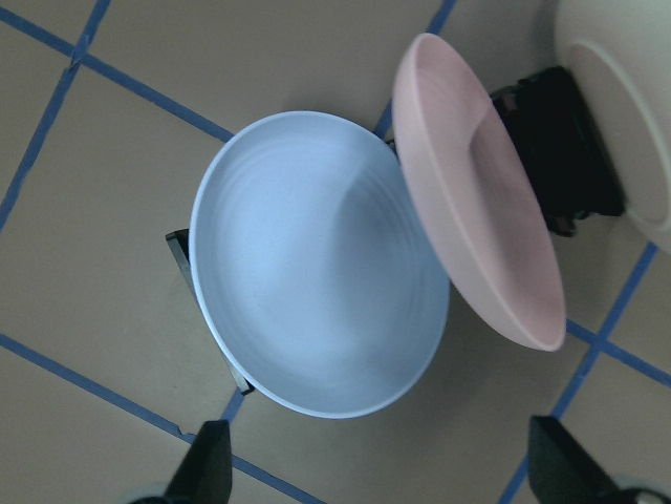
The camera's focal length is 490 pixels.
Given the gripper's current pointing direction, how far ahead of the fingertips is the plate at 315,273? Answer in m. 0.202 m
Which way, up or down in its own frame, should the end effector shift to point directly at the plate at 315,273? Up
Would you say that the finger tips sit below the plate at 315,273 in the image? Yes
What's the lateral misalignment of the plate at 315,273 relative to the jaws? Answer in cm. Left: 3.1 cm
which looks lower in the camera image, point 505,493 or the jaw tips Point 505,493
